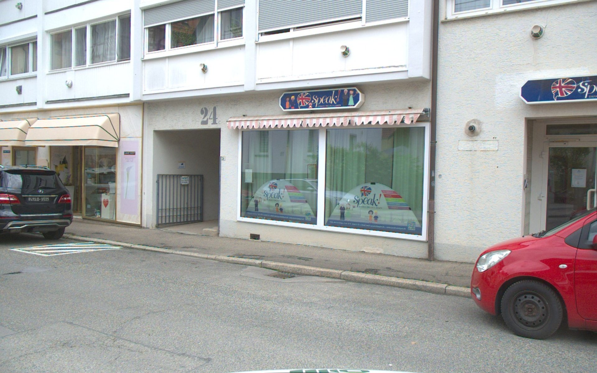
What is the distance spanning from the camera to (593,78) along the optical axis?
7.89m

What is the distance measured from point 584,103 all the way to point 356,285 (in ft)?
15.0

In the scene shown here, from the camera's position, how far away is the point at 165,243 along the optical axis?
1207 cm

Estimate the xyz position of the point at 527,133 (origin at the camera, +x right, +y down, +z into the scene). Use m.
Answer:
(3.88, -0.82, 8.71)

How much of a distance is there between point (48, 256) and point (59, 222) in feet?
6.35

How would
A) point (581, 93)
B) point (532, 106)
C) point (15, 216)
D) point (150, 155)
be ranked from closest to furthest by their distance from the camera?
1. point (581, 93)
2. point (532, 106)
3. point (15, 216)
4. point (150, 155)

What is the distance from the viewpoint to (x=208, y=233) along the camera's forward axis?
42.1 feet

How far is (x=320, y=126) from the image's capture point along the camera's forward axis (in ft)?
34.9

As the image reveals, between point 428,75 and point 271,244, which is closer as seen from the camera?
point 428,75

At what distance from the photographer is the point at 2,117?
18.5 metres

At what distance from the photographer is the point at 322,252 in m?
10.6

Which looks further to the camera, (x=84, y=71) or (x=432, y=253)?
(x=84, y=71)

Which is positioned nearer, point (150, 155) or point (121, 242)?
point (121, 242)

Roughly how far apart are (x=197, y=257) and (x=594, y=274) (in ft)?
24.5

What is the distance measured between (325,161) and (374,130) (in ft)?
4.31

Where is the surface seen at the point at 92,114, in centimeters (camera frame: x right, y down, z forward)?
(-648, -202, 1541)

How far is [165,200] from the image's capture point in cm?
1434

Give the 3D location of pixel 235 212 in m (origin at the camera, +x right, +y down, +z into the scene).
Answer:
(-1.66, 0.68, 12.25)

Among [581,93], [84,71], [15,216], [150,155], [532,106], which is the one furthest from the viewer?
[84,71]

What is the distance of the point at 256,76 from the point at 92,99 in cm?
652

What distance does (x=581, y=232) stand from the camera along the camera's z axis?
5.07 m

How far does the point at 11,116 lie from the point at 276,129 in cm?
1204

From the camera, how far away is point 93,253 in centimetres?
1062
